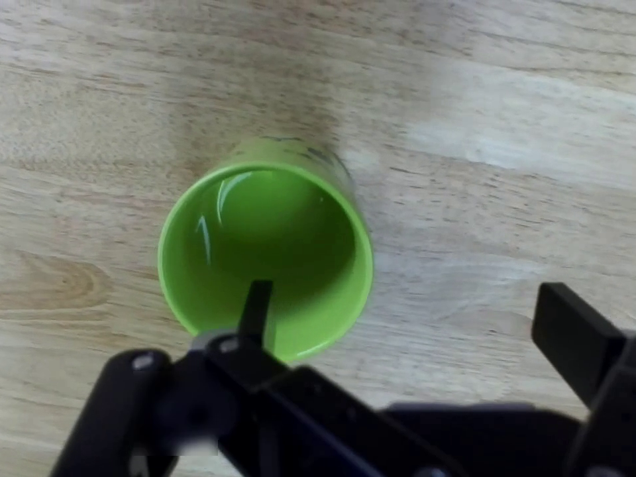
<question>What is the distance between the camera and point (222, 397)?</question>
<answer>4.4 inches</answer>
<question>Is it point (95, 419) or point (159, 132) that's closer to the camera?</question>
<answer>point (95, 419)</answer>
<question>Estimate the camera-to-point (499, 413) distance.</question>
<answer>3.7 inches</answer>
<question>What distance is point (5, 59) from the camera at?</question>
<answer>10.0 inches</answer>
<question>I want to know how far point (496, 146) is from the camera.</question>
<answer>10.6 inches</answer>
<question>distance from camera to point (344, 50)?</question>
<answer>9.9 inches</answer>
